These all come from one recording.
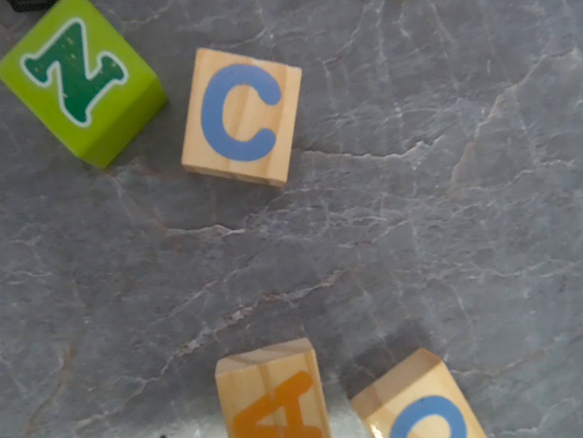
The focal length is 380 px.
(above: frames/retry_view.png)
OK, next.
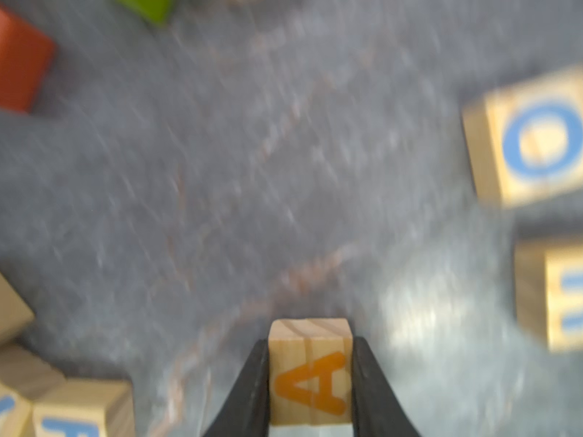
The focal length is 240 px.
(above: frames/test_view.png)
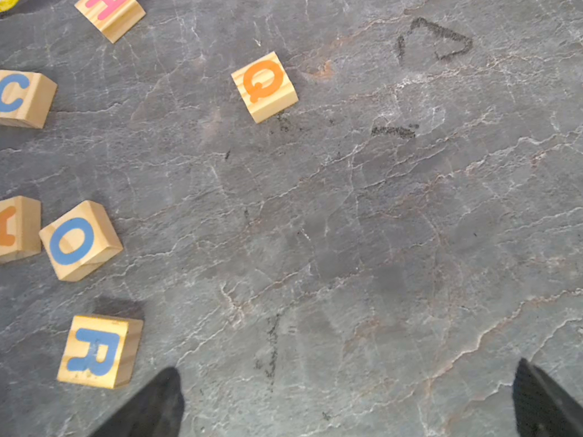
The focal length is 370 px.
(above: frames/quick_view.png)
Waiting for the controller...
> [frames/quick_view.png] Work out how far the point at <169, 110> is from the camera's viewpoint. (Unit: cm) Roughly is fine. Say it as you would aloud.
twenty-five centimetres
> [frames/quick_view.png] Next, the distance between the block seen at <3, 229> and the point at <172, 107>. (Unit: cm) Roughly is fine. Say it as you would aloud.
eleven centimetres
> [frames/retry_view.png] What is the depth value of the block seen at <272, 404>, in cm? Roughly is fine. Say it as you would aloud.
eleven centimetres
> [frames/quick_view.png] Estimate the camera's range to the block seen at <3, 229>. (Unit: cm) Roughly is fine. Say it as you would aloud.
twenty-four centimetres
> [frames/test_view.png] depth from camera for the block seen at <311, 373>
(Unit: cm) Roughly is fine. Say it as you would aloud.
eight centimetres
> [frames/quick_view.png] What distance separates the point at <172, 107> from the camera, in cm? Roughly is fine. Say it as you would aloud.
twenty-five centimetres
